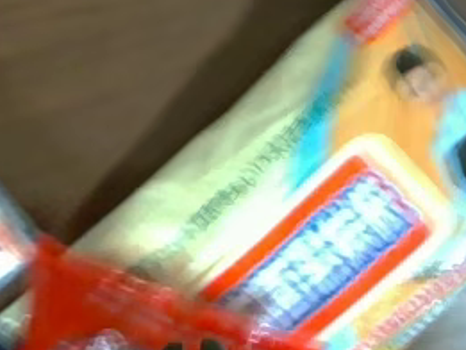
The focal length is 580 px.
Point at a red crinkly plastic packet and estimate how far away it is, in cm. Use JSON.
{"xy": [108, 316], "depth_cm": 21.4}
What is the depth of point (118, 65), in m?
0.238
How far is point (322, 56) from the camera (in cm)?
22.2
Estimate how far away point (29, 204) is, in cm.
23.8
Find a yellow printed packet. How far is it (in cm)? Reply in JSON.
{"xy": [381, 166], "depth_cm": 21.7}
